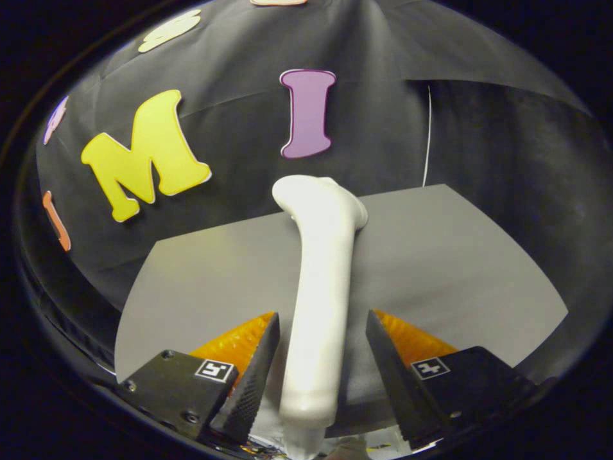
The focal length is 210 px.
Depth reading at the spot at pixel (x=381, y=85) in cm? Answer in JSON.
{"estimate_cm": 37.5}
is the spot at pixel (x=218, y=187) behind the spot at pixel (x=251, y=376) depth-wise
Answer in JSON.
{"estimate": true}
So how far is the spot at pixel (x=381, y=85) from the spot at pixel (x=420, y=166) in cm? Answer in JSON.
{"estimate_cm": 31.0}
Between the spot at pixel (x=422, y=359) and the spot at pixel (x=420, y=166), which is nearer the lens? Answer in JSON.
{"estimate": "spot at pixel (x=422, y=359)"}
From this vantage point, how far off is the spot at pixel (x=245, y=187) in cm? Answer in JSON.
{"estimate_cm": 52.5}
